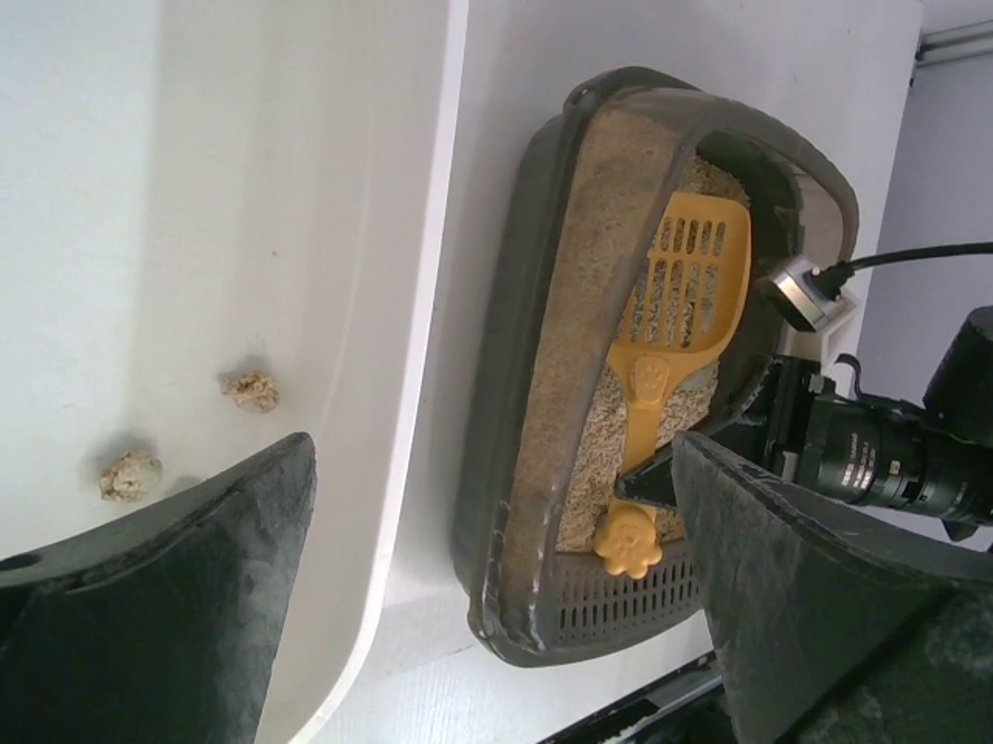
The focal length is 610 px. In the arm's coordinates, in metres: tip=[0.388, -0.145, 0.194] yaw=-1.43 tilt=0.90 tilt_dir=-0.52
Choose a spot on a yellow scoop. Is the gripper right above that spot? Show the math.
Yellow scoop: at (680, 318)
Spot straight below the gripper: (266, 354)
Gap right in the picture ~ 0.210 m
Gap up in the picture ~ 0.008 m
Picture right, in the arm's axes = (cos(yaw), sin(yaw)) = (cos(-1.43), sin(-1.43)) = (0.140, -0.990)
Picture up, in the arm's axes = (-sin(yaw), cos(yaw)) = (0.990, 0.140)
Move = gap right * picture right + gap up * picture up = 0.210 * (0.140, -0.990) + 0.008 * (0.990, 0.140) = (0.037, -0.207) m
Target = tip + move = (0.388, -0.145) + (0.037, -0.207) = (0.425, -0.352) m
Length of the move = sqrt(0.037**2 + (-0.207)**2) = 0.210 m
Lined up (within 0.02 m)? 0.210 >= 0.02, so no
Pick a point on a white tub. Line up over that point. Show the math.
White tub: at (225, 166)
Spot straight below the gripper: (266, 354)
Gap right in the picture ~ -0.011 m
Gap up in the picture ~ 0.085 m
Picture right, in the arm's axes = (cos(yaw), sin(yaw)) = (cos(-1.43), sin(-1.43)) = (0.140, -0.990)
Picture up, in the arm's axes = (-sin(yaw), cos(yaw)) = (0.990, 0.140)
Move = gap right * picture right + gap up * picture up = -0.011 * (0.140, -0.990) + 0.085 * (0.990, 0.140) = (0.083, 0.023) m
Target = tip + move = (0.388, -0.145) + (0.083, 0.023) = (0.471, -0.122) m
Length of the move = sqrt(0.083**2 + 0.023**2) = 0.086 m
Lined up to begin with (within 0.02 m)? 0.086 >= 0.02, so no
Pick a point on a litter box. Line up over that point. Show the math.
Litter box: at (546, 608)
Spot straight below the gripper: (266, 354)
Gap right in the picture ~ 0.115 m
Gap up in the picture ~ -0.146 m
Picture right, in the arm's axes = (cos(yaw), sin(yaw)) = (cos(-1.43), sin(-1.43)) = (0.140, -0.990)
Picture up, in the arm's axes = (-sin(yaw), cos(yaw)) = (0.990, 0.140)
Move = gap right * picture right + gap up * picture up = 0.115 * (0.140, -0.990) + (-0.146) * (0.990, 0.140) = (-0.128, -0.134) m
Target = tip + move = (0.388, -0.145) + (-0.128, -0.134) = (0.260, -0.279) m
Length of the move = sqrt((-0.128)**2 + (-0.134)**2) = 0.185 m
Lined up to begin with (within 0.02 m)? 0.185 >= 0.02, so no
